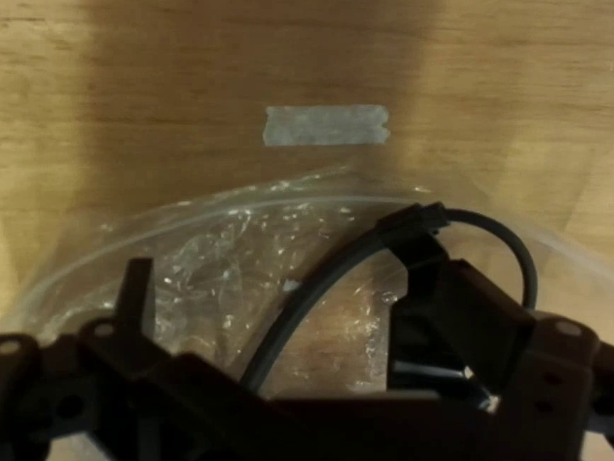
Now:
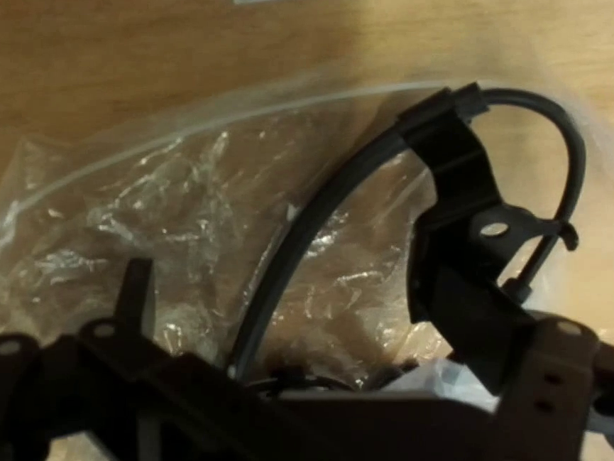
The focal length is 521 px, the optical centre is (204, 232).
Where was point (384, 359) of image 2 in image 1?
hidden
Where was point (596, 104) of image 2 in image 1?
[560, 245]
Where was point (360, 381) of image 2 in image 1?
hidden
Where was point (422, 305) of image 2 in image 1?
moved
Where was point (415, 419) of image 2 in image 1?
on the gripper
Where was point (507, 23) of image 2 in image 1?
[482, 177]
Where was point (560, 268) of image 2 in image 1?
hidden
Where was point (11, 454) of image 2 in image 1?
on the gripper
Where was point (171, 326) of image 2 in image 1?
hidden
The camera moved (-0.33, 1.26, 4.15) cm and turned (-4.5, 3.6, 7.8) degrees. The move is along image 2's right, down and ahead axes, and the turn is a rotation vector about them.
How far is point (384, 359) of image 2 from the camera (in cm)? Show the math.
Match in image 1: hidden, so can't triangulate
Depth: about 20.9 cm
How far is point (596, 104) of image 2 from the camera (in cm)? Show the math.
Match in image 1: (560, 245)
Lens distortion: small
Corrected for the turn = (560, 245) rotated by (4.5, -3.6, -7.8) degrees = (511, 160)
Disparity in x = 511 - 596 = -85 px
Pixels from centre = 511 - 204 = 307 px
Depth = (focal length * move right - pixels from centre * move ahead) / disparity = (521 * (-0.33) - 307 * 4.15) / (-85) = (-171.93 - 1274.05) / (-85) = -1445.98 / (-85) = 17.0 cm
